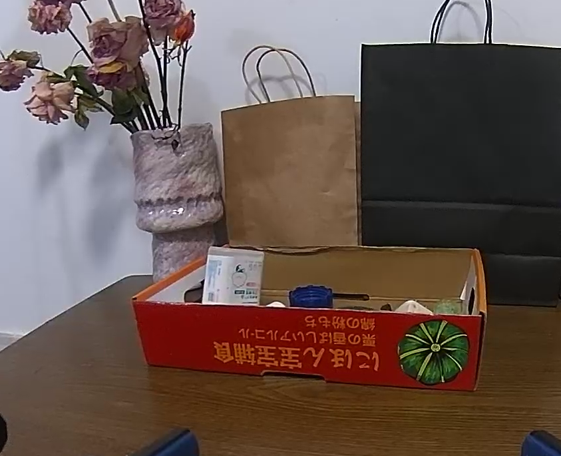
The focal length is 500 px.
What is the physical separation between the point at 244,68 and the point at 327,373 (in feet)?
1.679

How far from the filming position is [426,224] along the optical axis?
591 millimetres

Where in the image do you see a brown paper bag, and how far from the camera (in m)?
(289,170), 0.687 m

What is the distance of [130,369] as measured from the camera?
48.3 cm

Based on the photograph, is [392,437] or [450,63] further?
[450,63]

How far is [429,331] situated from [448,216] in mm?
244

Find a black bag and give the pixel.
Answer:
(462, 150)

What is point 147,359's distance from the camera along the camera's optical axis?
0.484 metres

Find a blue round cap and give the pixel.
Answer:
(309, 296)

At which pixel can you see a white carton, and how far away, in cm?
[235,276], 53.4 cm

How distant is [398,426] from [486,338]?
190mm

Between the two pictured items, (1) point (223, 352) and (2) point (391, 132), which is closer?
(1) point (223, 352)

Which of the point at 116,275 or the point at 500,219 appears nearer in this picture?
the point at 500,219

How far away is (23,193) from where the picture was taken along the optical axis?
95.1 centimetres

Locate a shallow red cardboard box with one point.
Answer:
(308, 353)

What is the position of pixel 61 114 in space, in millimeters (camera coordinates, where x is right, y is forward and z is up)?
(-311, 642, 169)

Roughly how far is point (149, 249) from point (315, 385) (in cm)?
53.5

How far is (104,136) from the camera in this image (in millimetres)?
859

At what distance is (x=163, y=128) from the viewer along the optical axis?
682mm

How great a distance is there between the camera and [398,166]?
593 millimetres

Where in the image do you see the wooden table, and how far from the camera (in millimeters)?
(361, 423), 351 millimeters

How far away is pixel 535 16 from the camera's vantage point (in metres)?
0.595

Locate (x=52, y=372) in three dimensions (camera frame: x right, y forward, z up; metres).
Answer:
(-0.256, 0.488, -0.145)
